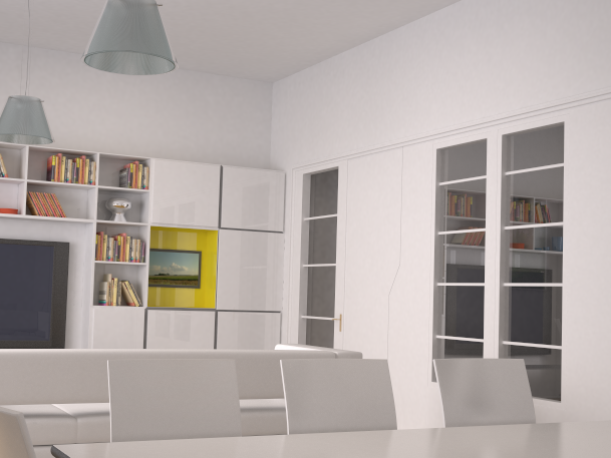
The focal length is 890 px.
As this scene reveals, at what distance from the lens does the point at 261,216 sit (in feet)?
30.2

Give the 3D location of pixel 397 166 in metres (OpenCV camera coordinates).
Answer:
(0.78, -0.53, 7.60)

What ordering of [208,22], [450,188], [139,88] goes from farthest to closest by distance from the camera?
[139,88], [208,22], [450,188]

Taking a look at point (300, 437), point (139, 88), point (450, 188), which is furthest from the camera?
point (139, 88)

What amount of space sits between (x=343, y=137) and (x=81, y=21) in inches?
102

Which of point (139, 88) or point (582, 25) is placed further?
point (139, 88)

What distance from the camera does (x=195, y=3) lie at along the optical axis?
717 cm

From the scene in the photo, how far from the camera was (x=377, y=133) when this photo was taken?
7903mm

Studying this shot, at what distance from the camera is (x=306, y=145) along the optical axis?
9.03 meters

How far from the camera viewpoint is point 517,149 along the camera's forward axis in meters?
6.40

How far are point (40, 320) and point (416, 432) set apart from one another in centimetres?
601

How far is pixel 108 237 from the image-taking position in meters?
8.48

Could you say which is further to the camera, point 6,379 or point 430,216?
point 430,216

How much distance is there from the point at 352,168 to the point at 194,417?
5.36m

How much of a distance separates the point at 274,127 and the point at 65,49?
93.4 inches

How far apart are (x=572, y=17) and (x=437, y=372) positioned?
3.30 meters

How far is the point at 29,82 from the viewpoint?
8.50 m

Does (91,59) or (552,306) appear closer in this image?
(91,59)

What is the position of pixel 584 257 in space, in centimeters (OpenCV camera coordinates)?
(176, 18, 573)

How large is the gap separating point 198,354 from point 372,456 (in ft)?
7.76

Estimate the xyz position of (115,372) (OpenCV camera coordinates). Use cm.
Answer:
(-64, 49, 298)

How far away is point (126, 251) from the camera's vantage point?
8.57 meters

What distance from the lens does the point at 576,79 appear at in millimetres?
5895
